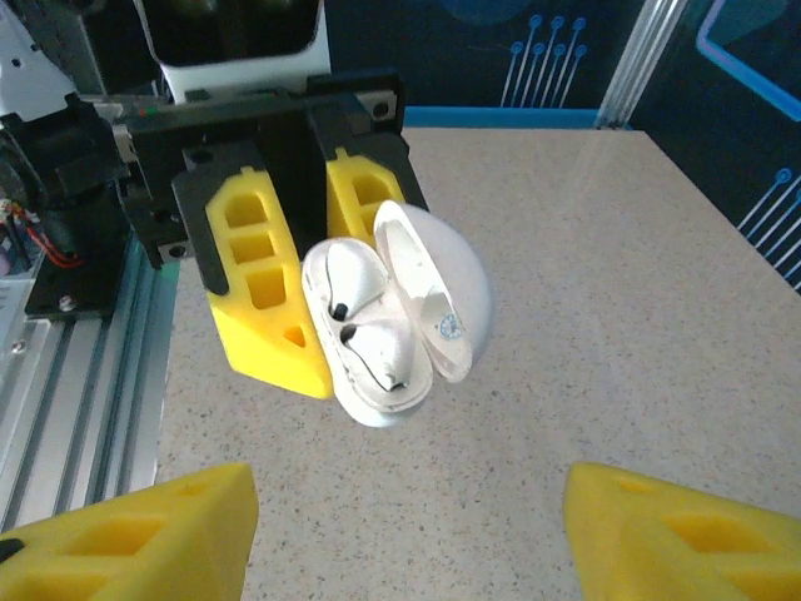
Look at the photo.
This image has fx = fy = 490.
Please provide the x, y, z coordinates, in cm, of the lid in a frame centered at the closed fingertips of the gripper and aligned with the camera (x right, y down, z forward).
0.5, -3.6, 2.4
